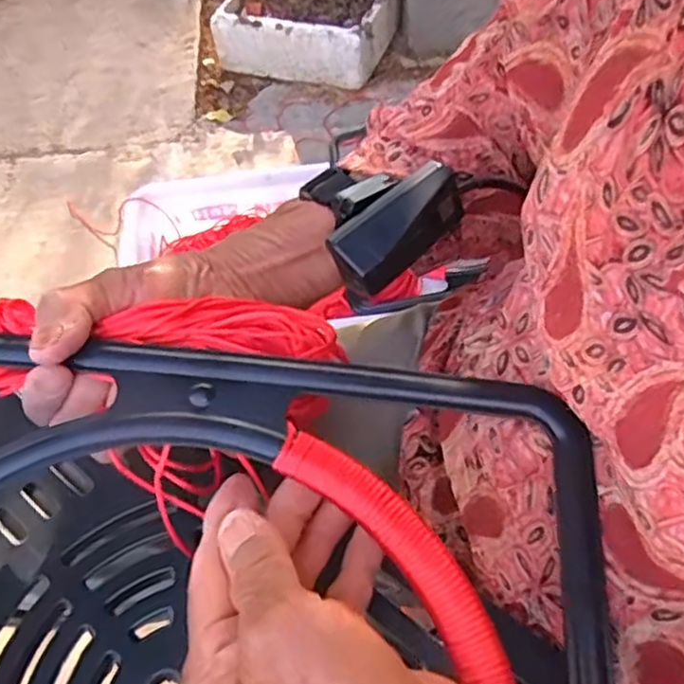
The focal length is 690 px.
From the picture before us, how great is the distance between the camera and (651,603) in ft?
0.838

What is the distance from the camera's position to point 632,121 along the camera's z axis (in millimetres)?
235

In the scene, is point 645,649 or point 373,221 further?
point 373,221

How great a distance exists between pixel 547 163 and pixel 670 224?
0.070 meters

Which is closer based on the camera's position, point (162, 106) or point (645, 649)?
point (645, 649)

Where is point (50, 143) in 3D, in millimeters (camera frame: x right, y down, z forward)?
(-550, -374, 1274)

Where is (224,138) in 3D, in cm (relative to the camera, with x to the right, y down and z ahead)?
(-21.5, -36.9, 123.9)

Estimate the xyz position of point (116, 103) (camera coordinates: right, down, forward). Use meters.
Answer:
(-0.441, -0.464, 1.320)

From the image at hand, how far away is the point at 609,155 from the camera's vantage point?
0.243 metres

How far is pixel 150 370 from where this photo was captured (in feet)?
0.977

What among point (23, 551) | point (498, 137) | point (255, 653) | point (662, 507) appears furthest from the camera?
point (498, 137)

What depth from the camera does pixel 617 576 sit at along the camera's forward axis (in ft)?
0.876

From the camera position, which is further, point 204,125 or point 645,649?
point 204,125

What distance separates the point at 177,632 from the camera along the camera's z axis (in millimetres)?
311

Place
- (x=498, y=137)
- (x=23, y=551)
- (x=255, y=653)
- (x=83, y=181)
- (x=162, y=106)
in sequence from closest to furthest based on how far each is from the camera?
1. (x=255, y=653)
2. (x=23, y=551)
3. (x=498, y=137)
4. (x=83, y=181)
5. (x=162, y=106)

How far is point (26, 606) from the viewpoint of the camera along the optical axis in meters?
0.322

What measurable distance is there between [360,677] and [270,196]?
0.925m

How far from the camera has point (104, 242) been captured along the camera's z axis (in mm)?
1092

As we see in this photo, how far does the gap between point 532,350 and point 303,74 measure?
1150 millimetres

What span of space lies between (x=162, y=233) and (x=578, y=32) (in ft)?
2.698

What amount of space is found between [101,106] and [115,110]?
2.9 cm

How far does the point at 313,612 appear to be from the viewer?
8.01 inches
